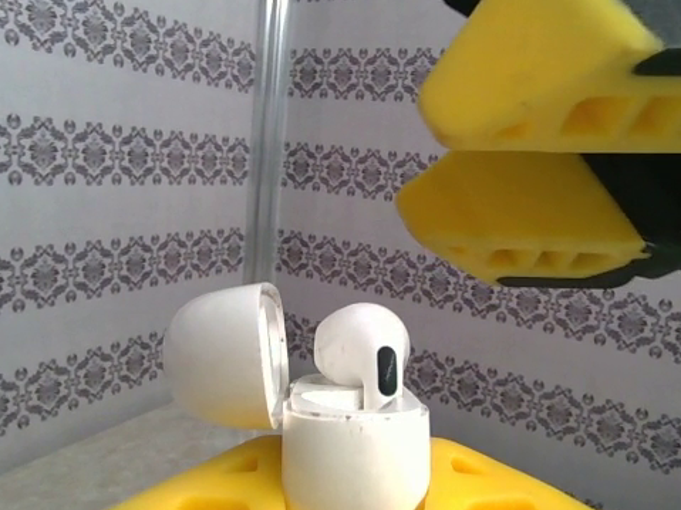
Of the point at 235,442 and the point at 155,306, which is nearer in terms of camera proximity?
the point at 235,442

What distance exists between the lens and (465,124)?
4.05 inches

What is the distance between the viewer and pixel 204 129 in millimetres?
774

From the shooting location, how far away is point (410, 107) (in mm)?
748

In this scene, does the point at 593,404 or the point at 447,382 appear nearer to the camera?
the point at 593,404

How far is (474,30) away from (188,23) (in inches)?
27.76

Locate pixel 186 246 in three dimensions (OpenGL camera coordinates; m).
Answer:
(-0.213, 0.012, -0.783)

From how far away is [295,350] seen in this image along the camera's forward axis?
2.934 feet

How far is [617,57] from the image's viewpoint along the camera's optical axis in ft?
0.288

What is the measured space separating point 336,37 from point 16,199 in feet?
1.530

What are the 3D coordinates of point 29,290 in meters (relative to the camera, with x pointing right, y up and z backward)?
(-0.334, -0.038, -0.600)

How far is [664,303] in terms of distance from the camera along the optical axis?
613mm

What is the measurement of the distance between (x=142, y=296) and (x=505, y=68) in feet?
2.291

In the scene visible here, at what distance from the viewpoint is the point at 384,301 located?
31.50 inches

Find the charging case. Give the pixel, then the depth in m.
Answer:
(351, 485), 0.066 m

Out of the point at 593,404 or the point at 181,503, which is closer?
the point at 181,503

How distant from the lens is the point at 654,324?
0.620 metres

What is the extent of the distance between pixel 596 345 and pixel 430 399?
0.237 m
